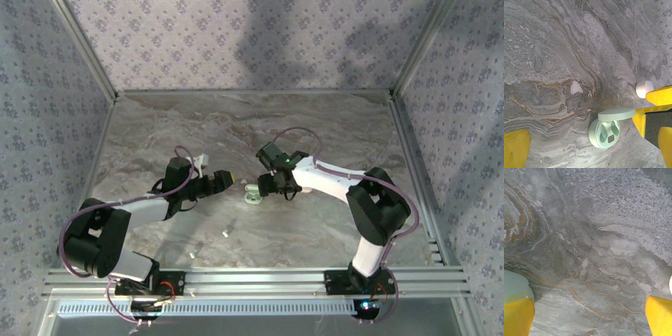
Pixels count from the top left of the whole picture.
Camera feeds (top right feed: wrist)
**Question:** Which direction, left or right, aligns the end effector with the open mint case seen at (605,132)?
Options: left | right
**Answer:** right

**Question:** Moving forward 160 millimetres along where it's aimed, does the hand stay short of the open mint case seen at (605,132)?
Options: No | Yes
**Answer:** No

